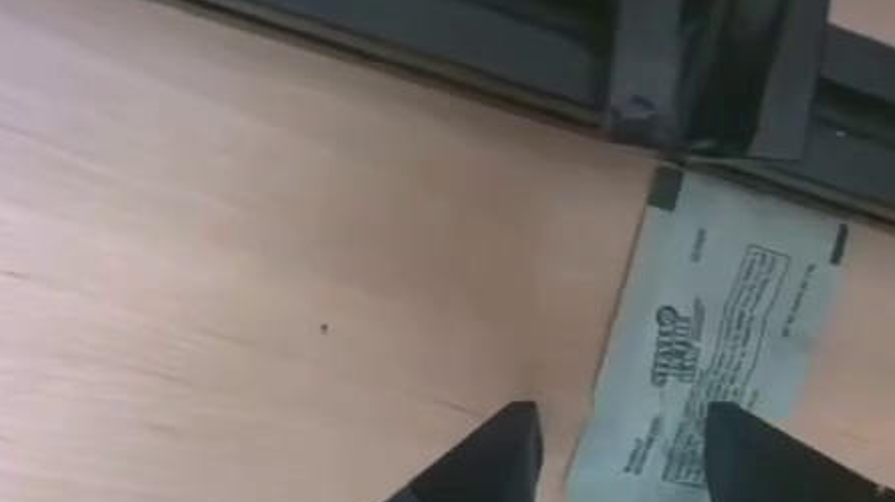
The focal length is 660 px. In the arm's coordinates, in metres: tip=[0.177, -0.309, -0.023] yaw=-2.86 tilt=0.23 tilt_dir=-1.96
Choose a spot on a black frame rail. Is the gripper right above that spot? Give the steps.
Black frame rail: pixel (365, 57)
Going straight down, the gripper lands at: (608, 439)
Offset right in the image ≈ -0.035 m
Offset up in the image ≈ 0.056 m
Image right, in the arm's axes = (cos(yaw), sin(yaw)) = (cos(-2.86), sin(-2.86)) = (-0.961, -0.278)
Image up, in the arm's axes = (-sin(yaw), cos(yaw)) = (0.278, -0.961)
Move = offset right · image right + offset up · image up = -0.035 · (-0.961, -0.278) + 0.056 · (0.278, -0.961) = (0.049, -0.044) m
New position = tip + move = (0.177, -0.309) + (0.049, -0.044) = (0.226, -0.353) m
Distance to move = √(0.049² + (-0.044)²) = 0.066 m
Lined up (within 0.02 m)? 0.066 ≥ 0.02, so no
